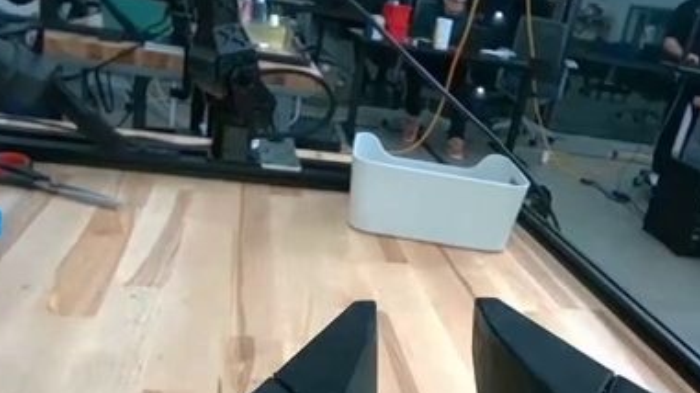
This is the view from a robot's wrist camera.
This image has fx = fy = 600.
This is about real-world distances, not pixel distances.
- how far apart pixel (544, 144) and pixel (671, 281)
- 1953 mm
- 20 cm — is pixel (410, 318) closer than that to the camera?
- No
